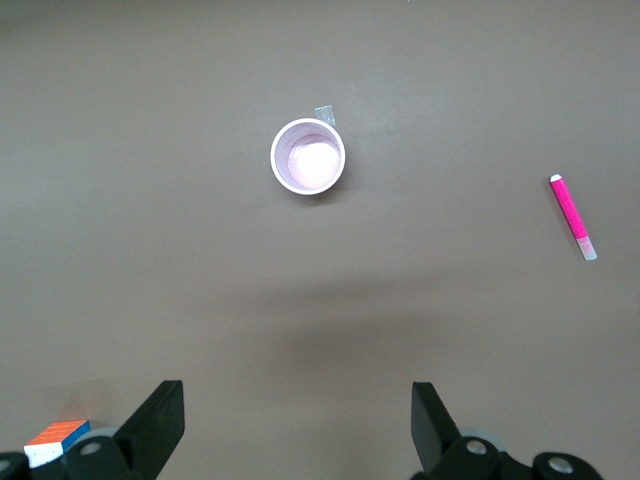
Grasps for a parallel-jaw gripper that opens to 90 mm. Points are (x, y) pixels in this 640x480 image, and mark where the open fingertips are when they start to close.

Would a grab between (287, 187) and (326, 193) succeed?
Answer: No

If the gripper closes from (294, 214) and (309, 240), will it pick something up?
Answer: No

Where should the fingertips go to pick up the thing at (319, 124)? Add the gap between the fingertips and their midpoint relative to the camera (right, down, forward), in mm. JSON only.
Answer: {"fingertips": [[303, 166], [338, 124]], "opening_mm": 67, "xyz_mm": [-3, -124, 489]}

